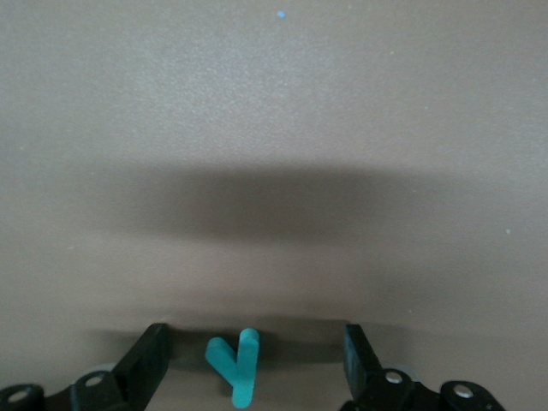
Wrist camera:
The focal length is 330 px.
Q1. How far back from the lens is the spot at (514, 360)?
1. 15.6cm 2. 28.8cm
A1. 1.

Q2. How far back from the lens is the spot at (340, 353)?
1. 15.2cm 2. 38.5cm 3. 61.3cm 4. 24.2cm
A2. 1.

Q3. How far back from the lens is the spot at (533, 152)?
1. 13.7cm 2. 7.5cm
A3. 1.

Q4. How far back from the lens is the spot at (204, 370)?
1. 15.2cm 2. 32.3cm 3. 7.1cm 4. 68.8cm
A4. 1.

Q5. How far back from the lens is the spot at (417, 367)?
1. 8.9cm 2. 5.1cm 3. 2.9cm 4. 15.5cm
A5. 4.

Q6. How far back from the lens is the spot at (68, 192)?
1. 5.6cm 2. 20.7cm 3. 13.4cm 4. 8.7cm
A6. 3.

